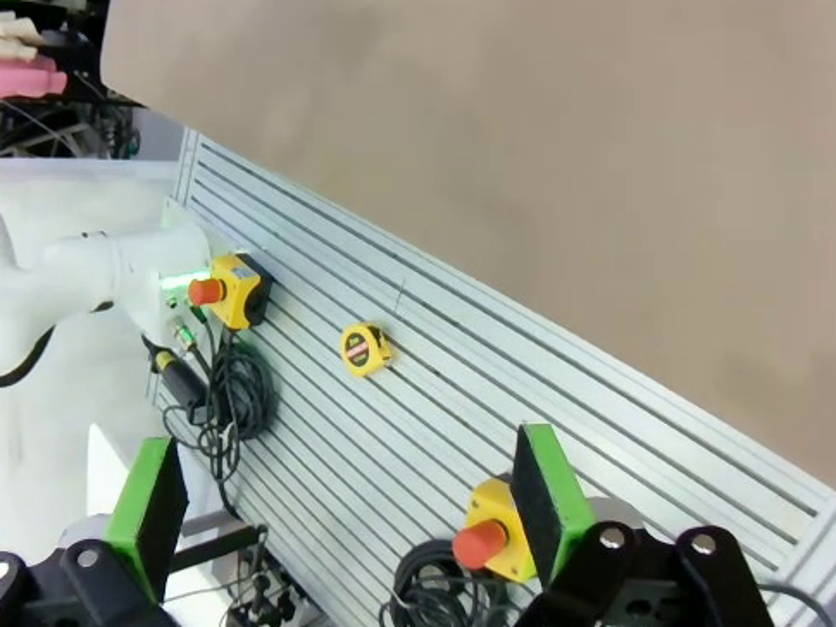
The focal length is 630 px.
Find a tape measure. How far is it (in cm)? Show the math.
Position in the image: (366, 352)
Opposite edges: (353, 327), (375, 371)
Size in pixels = sqrt((375 - 353)^2 + (371 - 327)^2) = 49 px
True size ≈ 5.8 cm
Distance = focal length * true size / size in pixels = 630 * 5.8 / 49 = 74.6 cm
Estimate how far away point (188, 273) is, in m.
0.913
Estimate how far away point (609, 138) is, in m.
0.360
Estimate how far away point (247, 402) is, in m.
0.888
